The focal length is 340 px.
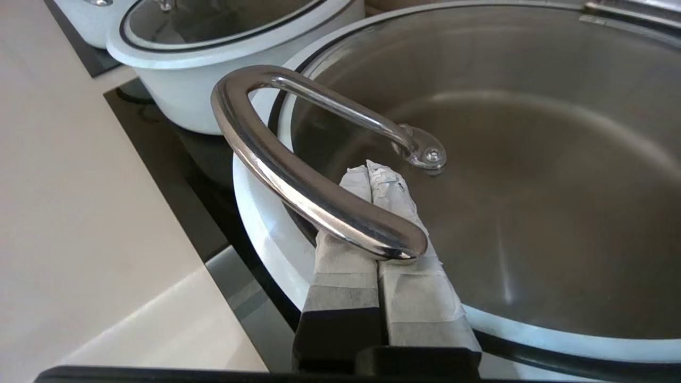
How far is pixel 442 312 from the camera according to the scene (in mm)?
71

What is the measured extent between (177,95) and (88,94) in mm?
311

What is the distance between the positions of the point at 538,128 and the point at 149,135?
1.552 feet

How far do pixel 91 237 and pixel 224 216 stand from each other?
0.500ft

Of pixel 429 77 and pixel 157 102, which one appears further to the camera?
pixel 157 102

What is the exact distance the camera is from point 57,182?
43.3 cm

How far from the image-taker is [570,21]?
11.29 inches

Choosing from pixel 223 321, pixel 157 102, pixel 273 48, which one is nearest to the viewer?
pixel 223 321

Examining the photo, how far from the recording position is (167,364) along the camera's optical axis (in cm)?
25.7

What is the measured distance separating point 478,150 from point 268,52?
229mm

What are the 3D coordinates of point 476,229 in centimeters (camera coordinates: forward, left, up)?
(26.6, -10.9, -3.0)

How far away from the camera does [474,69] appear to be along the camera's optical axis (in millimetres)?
320

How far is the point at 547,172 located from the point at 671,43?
0.127 metres

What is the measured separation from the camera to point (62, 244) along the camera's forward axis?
361 mm

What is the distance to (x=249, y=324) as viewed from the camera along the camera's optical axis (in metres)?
0.271

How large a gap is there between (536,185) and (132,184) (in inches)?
17.05

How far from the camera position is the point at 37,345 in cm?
29.0

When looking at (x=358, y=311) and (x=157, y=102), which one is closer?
(x=358, y=311)

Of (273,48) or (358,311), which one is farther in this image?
(273,48)

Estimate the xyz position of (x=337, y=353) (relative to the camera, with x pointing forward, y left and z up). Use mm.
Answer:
(65, 1, -31)

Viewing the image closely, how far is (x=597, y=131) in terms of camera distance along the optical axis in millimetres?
288

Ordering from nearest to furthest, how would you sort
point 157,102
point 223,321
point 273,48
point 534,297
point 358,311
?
1. point 358,311
2. point 534,297
3. point 223,321
4. point 273,48
5. point 157,102

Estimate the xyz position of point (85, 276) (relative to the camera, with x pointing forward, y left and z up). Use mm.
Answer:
(329, 250, -83)
